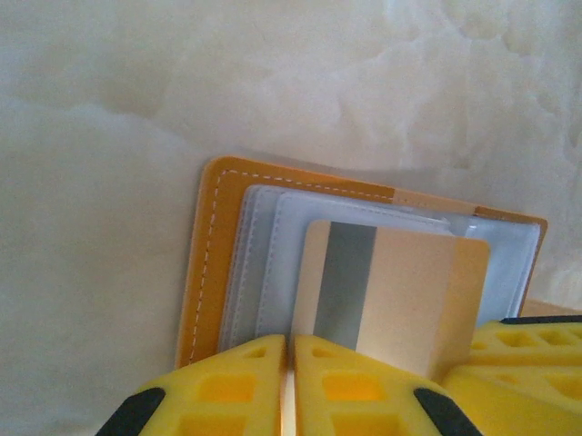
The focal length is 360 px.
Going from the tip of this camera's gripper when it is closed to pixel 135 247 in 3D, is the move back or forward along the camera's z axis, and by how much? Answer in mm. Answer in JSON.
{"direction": "back", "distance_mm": 18}

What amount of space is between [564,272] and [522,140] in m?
0.109

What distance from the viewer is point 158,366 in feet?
0.281

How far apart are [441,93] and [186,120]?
0.082 meters

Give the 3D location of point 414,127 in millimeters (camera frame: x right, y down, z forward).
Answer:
(40, -29, 110)

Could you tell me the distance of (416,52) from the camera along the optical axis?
4.06 inches

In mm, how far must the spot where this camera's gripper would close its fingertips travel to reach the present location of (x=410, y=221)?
49

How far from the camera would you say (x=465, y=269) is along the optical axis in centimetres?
9.7

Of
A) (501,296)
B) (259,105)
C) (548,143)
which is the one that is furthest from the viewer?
(548,143)

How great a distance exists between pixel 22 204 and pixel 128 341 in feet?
0.120

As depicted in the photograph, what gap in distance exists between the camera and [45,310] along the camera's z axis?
0.070 m

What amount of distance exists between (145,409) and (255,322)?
3.3 centimetres

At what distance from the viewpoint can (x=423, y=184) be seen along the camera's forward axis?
12.0 cm

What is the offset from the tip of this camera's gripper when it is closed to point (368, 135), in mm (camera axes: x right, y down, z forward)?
(23, -58, 8)

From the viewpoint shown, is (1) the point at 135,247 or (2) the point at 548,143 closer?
(1) the point at 135,247

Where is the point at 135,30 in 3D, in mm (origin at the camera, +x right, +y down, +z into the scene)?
(-28, -35, 66)

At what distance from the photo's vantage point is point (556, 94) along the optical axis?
0.491 ft

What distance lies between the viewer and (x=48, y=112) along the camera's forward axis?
0.062m

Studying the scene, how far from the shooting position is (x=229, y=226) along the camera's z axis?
0.081 metres

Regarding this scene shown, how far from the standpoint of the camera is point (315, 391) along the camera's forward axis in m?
0.063

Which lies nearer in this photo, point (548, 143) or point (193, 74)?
point (193, 74)

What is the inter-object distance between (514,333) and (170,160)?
118 millimetres

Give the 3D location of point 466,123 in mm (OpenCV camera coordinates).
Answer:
(63, -34, 123)

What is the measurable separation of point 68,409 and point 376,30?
0.117 metres

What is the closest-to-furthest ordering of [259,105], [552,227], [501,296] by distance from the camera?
[259,105] → [501,296] → [552,227]

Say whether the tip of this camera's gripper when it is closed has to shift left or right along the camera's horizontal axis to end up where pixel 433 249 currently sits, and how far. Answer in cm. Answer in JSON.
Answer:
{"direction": "right", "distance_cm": 3.8}

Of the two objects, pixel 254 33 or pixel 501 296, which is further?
pixel 501 296
